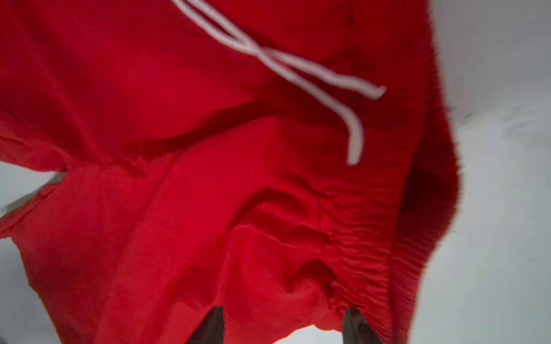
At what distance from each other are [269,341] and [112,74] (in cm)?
27.7

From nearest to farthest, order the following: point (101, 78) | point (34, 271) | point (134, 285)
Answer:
point (101, 78)
point (134, 285)
point (34, 271)

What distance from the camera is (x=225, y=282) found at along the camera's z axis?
0.219 metres

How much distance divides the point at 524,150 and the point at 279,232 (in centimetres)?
17.6

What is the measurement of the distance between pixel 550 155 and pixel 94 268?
440mm

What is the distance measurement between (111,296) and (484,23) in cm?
39.7

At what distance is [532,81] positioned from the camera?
0.143 meters

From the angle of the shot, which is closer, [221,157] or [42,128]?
[221,157]

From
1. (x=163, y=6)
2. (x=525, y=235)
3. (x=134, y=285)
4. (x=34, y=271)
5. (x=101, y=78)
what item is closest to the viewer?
(x=525, y=235)

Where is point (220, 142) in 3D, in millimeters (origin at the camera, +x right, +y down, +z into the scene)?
(-44, -22, 197)

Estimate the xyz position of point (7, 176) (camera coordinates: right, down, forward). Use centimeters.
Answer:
(-35.7, 0.7, 32.8)

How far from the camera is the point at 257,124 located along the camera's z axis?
0.186 meters

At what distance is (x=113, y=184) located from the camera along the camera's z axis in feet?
0.805

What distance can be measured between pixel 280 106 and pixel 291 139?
0.085ft

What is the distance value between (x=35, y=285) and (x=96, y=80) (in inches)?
12.29

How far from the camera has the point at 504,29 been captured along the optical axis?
0.144 m

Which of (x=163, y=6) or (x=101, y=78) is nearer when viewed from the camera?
(x=163, y=6)

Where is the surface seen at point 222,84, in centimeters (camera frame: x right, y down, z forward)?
(-4.2, -6.5, 19.4)

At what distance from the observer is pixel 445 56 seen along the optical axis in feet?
0.510

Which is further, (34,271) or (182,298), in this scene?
(34,271)

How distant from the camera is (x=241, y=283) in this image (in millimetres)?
219

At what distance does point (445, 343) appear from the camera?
186 millimetres

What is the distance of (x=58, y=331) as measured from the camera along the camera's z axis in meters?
0.352
